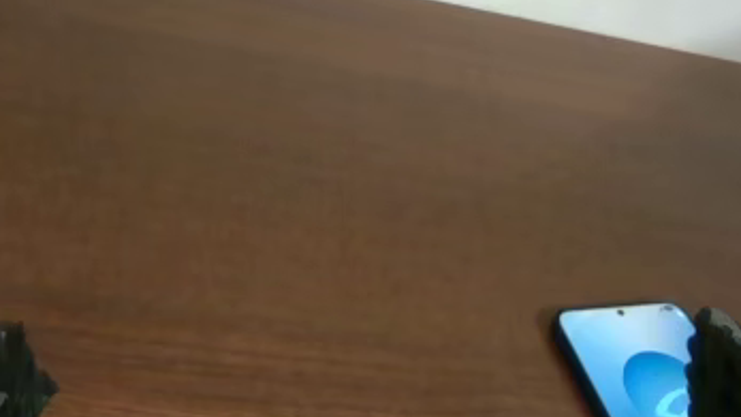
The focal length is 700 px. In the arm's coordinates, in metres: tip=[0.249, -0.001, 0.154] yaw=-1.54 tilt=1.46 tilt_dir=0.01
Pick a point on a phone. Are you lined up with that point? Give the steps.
Phone: pixel (620, 343)
Going straight down, the gripper lands: below the image
Error right in the image ≈ 0.155 m
Error up in the image ≈ 0.151 m
Image right, in the arm's axes = (cos(yaw), sin(yaw)) = (cos(-1.54), sin(-1.54)) = (0.031, -1.000)
Image up, in the arm's axes = (-sin(yaw), cos(yaw)) = (1.000, 0.031)
Move = error right * image right + error up * image up = 0.155 * (0.031, -1.000) + 0.151 * (1.000, 0.031) = (0.156, -0.150) m
Target = tip + move = (0.249, -0.001) + (0.156, -0.150) = (0.405, -0.151) m
Distance to move = sqrt(0.156^2 + (-0.150)^2) = 0.216 m
Lined up (within 0.02 m)? 0.216 >= 0.02, so no
